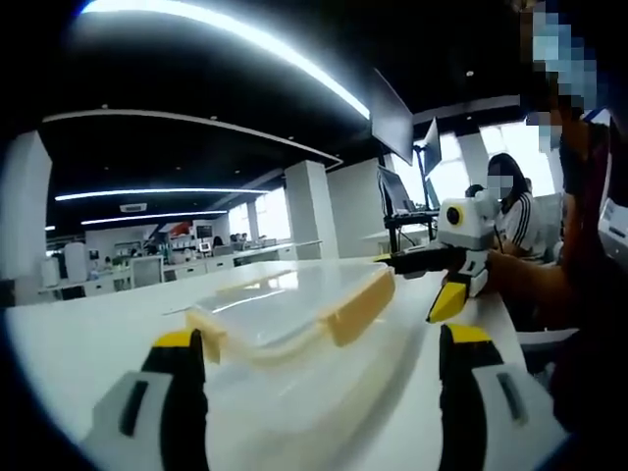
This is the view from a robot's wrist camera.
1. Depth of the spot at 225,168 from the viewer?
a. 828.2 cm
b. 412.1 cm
b
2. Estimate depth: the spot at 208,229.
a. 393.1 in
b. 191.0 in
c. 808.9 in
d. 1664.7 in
b
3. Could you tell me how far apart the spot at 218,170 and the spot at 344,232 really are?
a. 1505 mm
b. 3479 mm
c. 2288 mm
b
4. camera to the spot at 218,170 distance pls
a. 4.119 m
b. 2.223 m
a
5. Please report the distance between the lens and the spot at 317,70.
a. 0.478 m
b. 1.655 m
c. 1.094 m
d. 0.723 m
b
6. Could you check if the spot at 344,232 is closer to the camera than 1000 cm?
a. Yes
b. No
a
